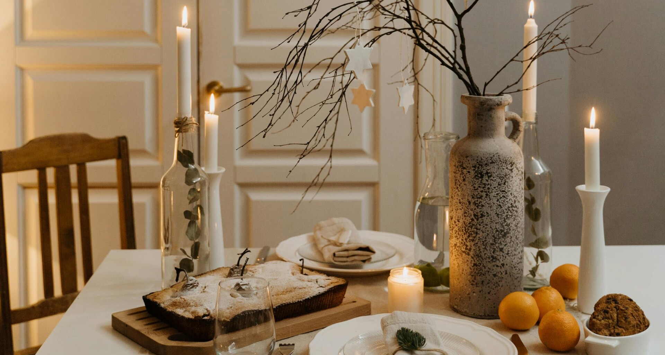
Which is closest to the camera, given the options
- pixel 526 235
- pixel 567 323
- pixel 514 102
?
pixel 567 323

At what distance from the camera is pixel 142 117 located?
7.25 feet

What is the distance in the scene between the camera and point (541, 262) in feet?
3.51

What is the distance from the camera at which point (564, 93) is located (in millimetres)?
2260

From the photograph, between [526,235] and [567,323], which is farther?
[526,235]

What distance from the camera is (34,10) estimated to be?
2.17 m

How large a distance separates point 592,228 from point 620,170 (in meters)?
1.52

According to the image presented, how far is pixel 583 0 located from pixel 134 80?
171 centimetres

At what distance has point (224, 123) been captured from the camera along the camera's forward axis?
2.23 m

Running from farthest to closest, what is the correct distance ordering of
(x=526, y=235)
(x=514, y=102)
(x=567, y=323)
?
(x=514, y=102), (x=526, y=235), (x=567, y=323)

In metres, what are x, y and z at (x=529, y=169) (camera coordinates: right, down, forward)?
(0.34, -0.01, 1.04)

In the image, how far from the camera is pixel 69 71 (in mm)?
2201

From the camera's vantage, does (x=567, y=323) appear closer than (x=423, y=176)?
Yes

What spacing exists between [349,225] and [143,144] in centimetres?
124

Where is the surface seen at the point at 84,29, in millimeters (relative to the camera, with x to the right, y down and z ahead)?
(-905, -537, 2184)

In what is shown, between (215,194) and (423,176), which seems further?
(423,176)

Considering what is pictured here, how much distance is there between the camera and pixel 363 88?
35.8 inches

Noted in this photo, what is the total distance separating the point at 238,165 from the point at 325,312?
1386 mm

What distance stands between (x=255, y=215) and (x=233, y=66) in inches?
22.1

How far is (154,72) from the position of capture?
7.28 ft

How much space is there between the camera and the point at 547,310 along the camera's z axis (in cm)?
89

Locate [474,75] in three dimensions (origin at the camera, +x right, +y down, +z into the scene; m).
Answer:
(0.53, -0.38, 2.25)

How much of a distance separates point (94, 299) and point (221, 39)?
1.38 m
